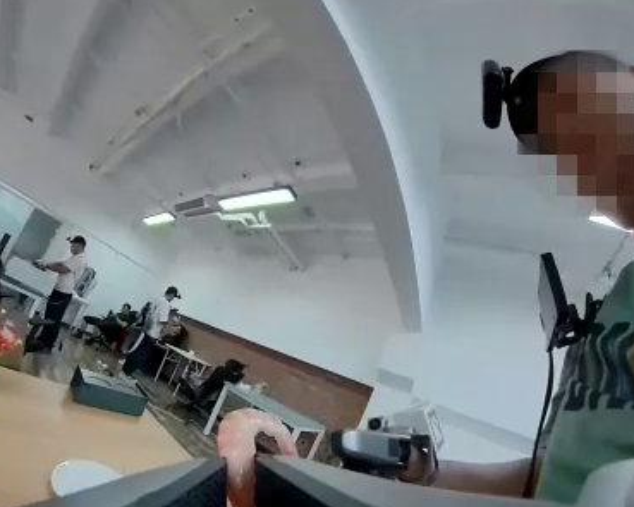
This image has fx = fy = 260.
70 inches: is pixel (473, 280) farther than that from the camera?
Yes
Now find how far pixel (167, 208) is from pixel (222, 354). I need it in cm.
313.5
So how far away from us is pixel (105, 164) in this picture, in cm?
393.9
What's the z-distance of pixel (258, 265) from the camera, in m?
4.625
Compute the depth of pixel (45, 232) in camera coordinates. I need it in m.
4.040
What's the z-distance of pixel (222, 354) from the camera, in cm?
390.1
